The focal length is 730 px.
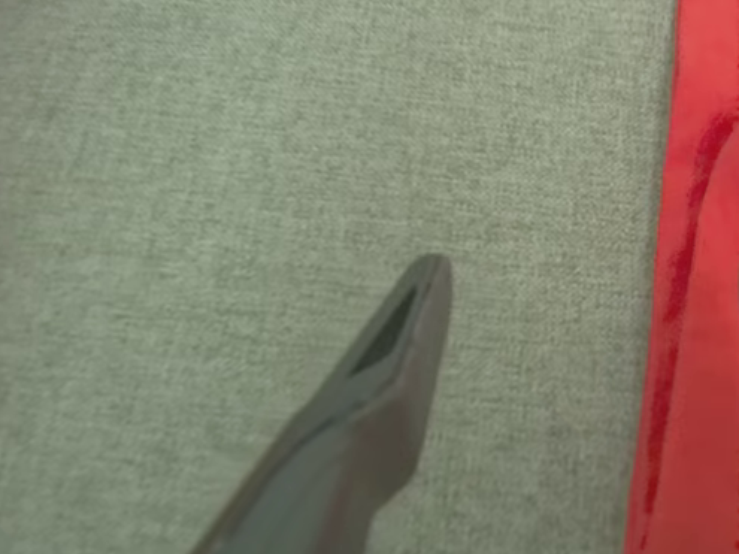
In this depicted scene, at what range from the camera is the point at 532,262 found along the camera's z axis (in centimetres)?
12.8

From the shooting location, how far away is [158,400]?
0.132 m

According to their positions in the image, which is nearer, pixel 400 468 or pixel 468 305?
pixel 400 468

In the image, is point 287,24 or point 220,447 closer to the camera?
point 220,447

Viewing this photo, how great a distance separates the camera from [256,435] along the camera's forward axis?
12.7cm

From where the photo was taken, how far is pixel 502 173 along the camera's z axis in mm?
134

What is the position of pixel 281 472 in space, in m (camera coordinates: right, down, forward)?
(-0.008, 0.018, 0.076)

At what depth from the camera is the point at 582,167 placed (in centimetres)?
13.2

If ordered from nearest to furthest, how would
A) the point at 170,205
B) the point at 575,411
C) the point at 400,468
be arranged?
1. the point at 400,468
2. the point at 575,411
3. the point at 170,205

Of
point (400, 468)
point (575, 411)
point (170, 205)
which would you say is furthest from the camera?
point (170, 205)

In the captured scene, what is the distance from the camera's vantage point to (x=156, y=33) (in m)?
0.158

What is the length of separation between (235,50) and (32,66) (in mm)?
38

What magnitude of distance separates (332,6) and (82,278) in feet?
0.226

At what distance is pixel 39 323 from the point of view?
140 millimetres

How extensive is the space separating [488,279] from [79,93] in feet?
0.285

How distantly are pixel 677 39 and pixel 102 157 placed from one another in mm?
113

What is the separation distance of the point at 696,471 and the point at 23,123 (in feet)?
0.446

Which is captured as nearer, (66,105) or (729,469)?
(729,469)

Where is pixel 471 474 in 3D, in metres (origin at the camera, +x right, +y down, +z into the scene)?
(0.016, 0.031, 0.119)

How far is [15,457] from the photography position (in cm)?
13.3

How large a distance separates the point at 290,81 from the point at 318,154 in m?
0.018

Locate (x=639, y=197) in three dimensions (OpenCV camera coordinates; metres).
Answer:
(0.049, -0.014, 0.128)

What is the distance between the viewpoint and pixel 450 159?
137mm
